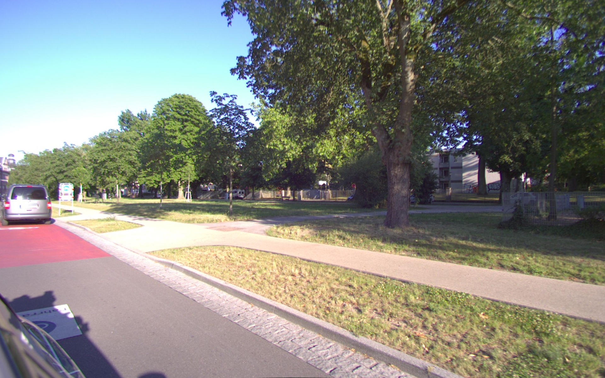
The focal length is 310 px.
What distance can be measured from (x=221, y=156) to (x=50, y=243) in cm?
706

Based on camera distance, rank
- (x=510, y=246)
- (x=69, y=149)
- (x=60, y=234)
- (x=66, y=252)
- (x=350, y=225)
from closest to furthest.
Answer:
(x=510, y=246) → (x=66, y=252) → (x=350, y=225) → (x=60, y=234) → (x=69, y=149)

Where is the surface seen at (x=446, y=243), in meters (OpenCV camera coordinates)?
(3.32, 1.21, 7.04)

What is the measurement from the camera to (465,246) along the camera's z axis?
6745 mm

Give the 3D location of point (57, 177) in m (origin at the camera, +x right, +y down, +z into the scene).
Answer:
(-38.13, -1.65, 49.85)

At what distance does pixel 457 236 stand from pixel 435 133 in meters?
2.79

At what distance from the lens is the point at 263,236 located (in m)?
9.85

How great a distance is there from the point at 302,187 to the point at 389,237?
37900 millimetres

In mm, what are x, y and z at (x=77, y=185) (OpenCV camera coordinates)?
(-35612, -465, 50697)

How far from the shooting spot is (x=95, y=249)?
27.4 ft

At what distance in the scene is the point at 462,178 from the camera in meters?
64.8

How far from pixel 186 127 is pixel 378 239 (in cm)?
5321

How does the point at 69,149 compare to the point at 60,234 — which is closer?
the point at 60,234

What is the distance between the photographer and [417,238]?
766 centimetres

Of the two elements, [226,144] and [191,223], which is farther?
[226,144]

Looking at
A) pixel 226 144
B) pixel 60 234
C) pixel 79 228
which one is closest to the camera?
pixel 60 234

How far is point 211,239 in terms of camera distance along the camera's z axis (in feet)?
31.7

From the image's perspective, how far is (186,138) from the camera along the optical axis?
54870mm

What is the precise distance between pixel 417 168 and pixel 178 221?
11766 millimetres

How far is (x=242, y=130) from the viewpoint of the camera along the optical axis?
51.9 feet

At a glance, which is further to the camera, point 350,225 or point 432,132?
point 350,225

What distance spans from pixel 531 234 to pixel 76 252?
1157 centimetres

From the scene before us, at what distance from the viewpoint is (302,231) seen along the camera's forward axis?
9.98 meters
